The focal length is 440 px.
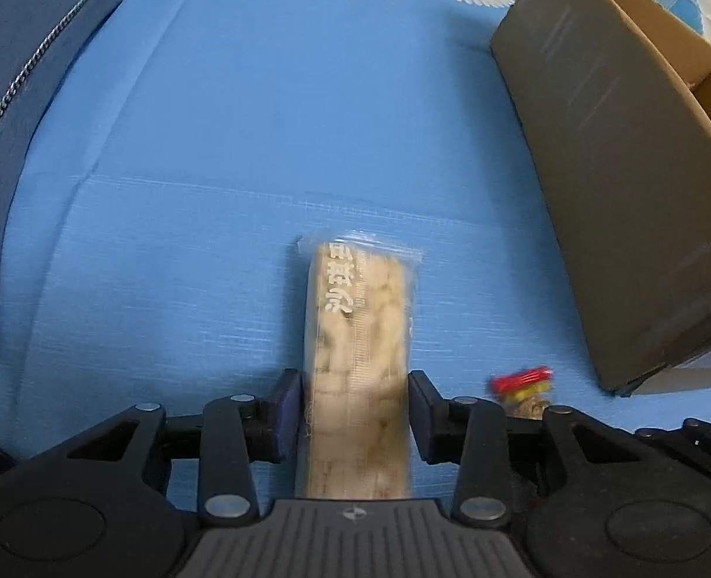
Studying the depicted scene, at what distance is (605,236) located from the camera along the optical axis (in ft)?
0.711

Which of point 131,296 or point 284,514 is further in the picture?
point 131,296

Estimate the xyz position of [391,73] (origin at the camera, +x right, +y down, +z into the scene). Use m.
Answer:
(0.027, -0.161, 0.296)

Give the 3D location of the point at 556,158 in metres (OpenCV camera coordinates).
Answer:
(0.137, -0.089, 0.265)

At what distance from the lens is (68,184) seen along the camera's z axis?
0.188 metres

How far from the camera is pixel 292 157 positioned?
0.230m

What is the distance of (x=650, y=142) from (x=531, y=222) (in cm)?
9.5

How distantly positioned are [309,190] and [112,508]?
0.623 ft

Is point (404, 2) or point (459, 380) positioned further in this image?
point (404, 2)

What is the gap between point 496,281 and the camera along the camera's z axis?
227 millimetres

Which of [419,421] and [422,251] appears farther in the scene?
[422,251]

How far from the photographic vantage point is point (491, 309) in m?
0.217

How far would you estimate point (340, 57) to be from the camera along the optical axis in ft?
0.953

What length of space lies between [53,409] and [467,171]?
0.262 metres

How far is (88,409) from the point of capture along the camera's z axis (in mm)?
145

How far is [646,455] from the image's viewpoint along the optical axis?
0.213 feet

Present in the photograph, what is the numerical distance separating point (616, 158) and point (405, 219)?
0.129 meters

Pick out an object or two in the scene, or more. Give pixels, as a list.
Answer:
- clear wrapper [355, 330]
